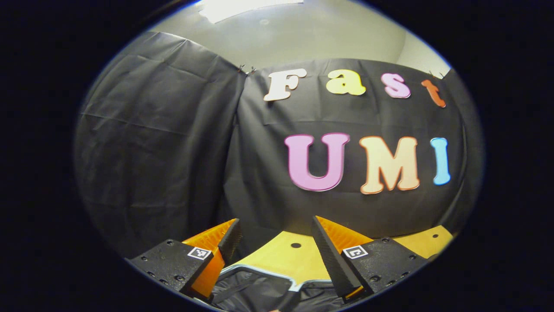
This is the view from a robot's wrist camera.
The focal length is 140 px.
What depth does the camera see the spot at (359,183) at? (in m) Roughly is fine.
0.54 meters

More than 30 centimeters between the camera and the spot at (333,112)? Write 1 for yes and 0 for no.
1

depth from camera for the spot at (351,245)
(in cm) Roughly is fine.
8 centimeters

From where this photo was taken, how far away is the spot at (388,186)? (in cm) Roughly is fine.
47 centimeters

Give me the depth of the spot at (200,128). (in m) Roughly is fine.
0.61 meters

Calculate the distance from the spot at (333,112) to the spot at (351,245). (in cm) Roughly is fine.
69 centimeters

